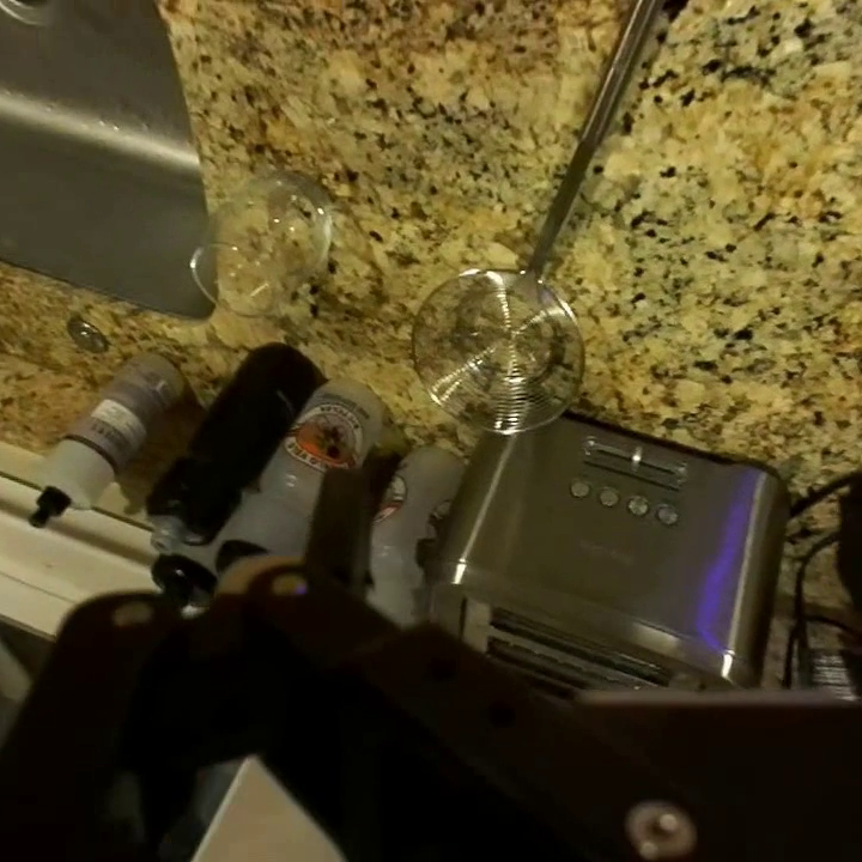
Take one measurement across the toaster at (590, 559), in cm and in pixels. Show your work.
True size ≈ 25.7 cm
Opposite edges: (447, 520), (771, 609)
Size in the image = √((771 − 447)² + (609 − 520)²) = 336 px
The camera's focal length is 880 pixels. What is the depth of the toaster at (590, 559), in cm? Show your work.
Depth = focal length × true size / size in the image = 880 × 25.7 / 336 = 67.3 cm
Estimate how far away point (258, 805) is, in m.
0.77
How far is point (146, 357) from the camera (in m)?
0.95
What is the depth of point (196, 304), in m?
0.91
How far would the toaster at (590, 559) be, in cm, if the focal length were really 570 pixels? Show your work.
Depth = focal length × true size / size in the image = 570 × 25.7 / 336 = 43.6 cm
